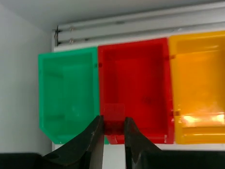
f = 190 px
Taking depth into account, what's the distance between the red bin at (134,77) and pixel (186,65)? (Unit: mm) Format: JSON
Answer: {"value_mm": 101}
How far from the camera would you say pixel (148,27) is? (Unit: mm) Format: JSON
Answer: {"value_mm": 411}
is the camera less than 900 mm away from the red bin at (134,77)
Format: JSON
Answer: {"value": true}
